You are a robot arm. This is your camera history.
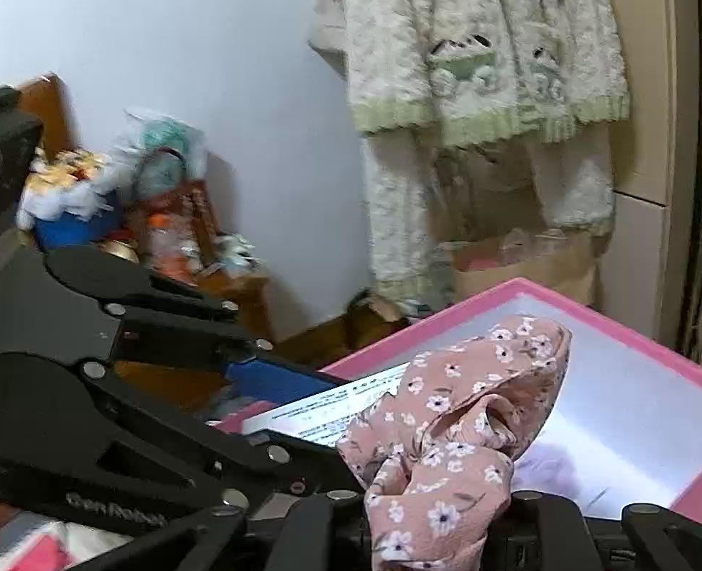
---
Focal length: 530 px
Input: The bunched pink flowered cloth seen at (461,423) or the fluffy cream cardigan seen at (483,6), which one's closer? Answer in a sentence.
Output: Of the fluffy cream cardigan seen at (483,6) and the bunched pink flowered cloth seen at (461,423), the camera is closer to the bunched pink flowered cloth.
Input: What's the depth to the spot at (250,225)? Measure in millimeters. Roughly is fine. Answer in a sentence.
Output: Seen from the camera, the spot at (250,225) lies at a depth of 1456 mm.
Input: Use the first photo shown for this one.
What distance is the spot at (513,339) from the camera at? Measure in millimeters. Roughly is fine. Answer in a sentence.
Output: The range from the camera to the spot at (513,339) is 142 mm.
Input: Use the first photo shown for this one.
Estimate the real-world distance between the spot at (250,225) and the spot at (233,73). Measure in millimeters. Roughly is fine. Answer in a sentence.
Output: The estimated distance from the spot at (233,73) to the spot at (250,225) is 417 mm.
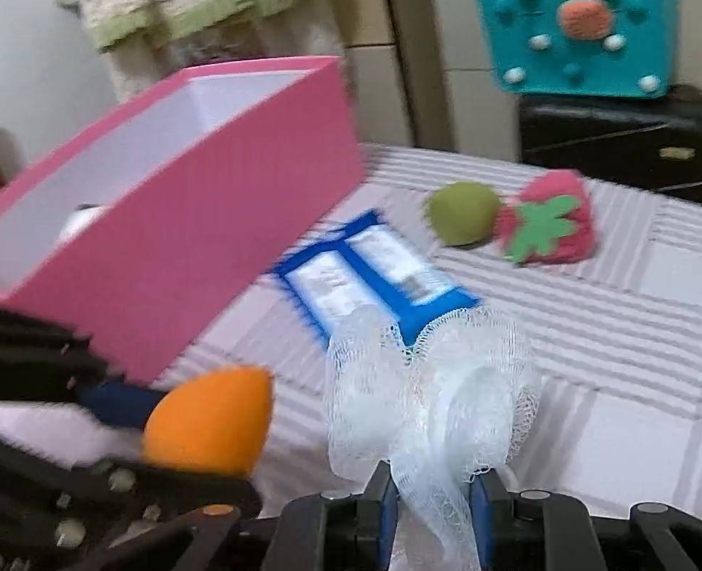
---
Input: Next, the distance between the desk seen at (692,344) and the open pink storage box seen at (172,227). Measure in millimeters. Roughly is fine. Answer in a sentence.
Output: The distance from the desk seen at (692,344) to the open pink storage box seen at (172,227) is 295 mm.
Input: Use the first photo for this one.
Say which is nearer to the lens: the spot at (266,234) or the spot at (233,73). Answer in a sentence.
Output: Depth-wise, of the spot at (266,234) and the spot at (233,73), the nearer is the spot at (233,73).
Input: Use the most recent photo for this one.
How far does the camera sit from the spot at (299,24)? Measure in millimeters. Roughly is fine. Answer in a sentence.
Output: The spot at (299,24) has a depth from the camera of 1181 mm.
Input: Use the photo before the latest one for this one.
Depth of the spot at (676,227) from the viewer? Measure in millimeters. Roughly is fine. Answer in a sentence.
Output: Relative to the camera, the spot at (676,227) sits at a depth of 1034 mm.
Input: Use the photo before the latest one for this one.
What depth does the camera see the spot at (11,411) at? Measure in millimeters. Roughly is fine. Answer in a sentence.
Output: From the lens, the spot at (11,411) is about 120 mm away.
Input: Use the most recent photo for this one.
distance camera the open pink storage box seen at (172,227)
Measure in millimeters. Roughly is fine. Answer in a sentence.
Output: Measured from the camera, the open pink storage box seen at (172,227) is 301 mm away.
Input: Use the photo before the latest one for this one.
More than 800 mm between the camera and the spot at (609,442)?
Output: No.
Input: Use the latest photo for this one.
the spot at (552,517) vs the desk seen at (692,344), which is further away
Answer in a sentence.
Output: Of the spot at (552,517) and the desk seen at (692,344), the camera is farther from the desk seen at (692,344).
